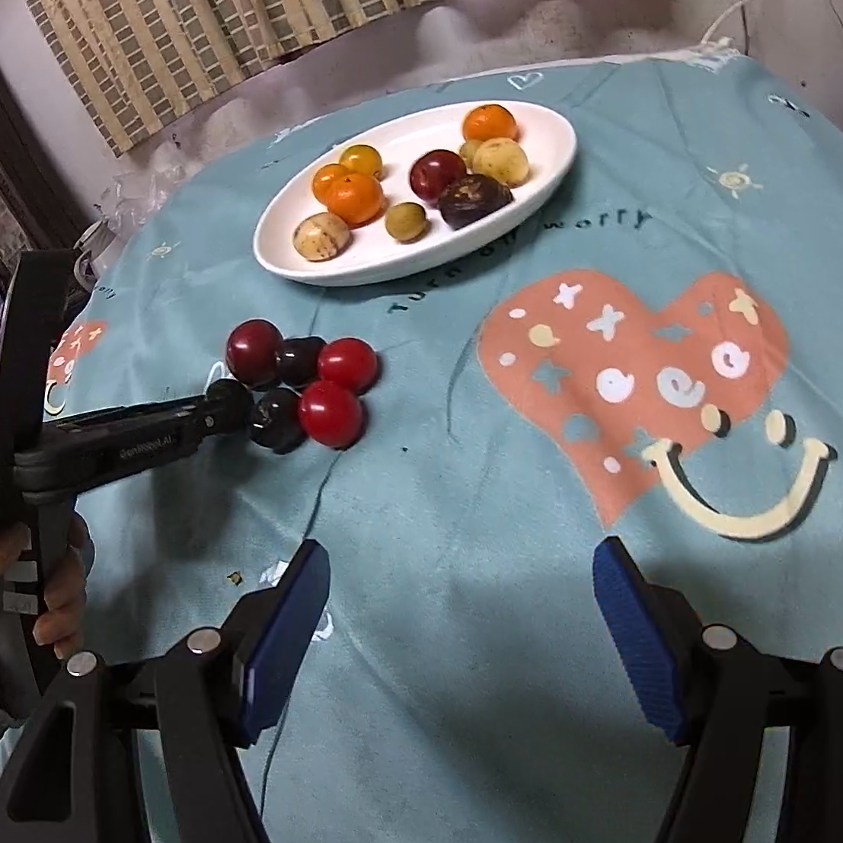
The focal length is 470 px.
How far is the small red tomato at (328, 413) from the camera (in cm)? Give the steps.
Actual size ≈ 3.3 cm
Opposite edges: (300, 399), (361, 430)
Size in the image = √((361 − 300)² + (430 − 399)²) = 68 px
Depth = focal length × actual size / size in the image = 470 × 3.3 / 68 = 22.8 cm
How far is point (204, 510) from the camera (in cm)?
23.1
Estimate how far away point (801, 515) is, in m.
0.141
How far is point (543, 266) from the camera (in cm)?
25.6
